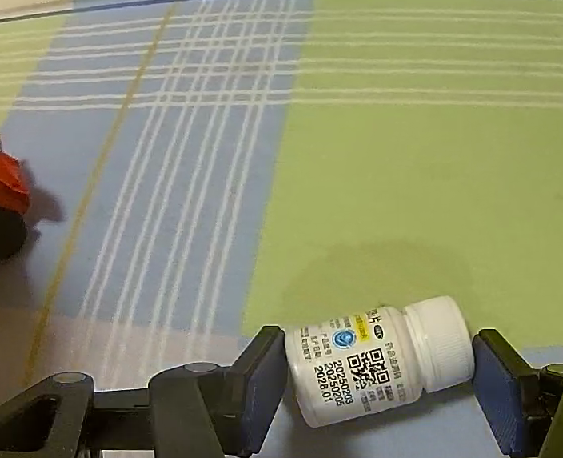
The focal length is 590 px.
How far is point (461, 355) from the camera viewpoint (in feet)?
0.435

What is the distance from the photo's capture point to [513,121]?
213 millimetres

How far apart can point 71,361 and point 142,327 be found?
0.095 feet

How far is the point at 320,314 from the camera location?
0.616ft

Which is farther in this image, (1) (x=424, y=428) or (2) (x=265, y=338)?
(1) (x=424, y=428)

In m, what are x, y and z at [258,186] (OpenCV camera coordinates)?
(-0.008, -0.015, 0.220)

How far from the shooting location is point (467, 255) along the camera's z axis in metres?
0.188

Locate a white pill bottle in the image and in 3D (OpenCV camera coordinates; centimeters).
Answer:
[378, 361], at (2.1, 3.0, 13.2)

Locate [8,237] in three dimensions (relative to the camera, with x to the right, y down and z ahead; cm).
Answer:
(-10.4, 0.4, 21.1)

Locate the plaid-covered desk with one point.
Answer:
(462, 158)

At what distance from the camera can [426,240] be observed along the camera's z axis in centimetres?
19.4

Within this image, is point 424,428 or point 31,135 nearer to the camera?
point 424,428

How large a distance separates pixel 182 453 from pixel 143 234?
15.0 cm

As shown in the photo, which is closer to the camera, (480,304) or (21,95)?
(480,304)

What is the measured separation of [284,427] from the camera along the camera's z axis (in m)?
0.170

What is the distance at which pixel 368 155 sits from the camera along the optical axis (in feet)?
0.715

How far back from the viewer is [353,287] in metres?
0.190

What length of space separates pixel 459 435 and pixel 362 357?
0.164 ft

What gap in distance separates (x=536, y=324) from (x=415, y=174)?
69 mm
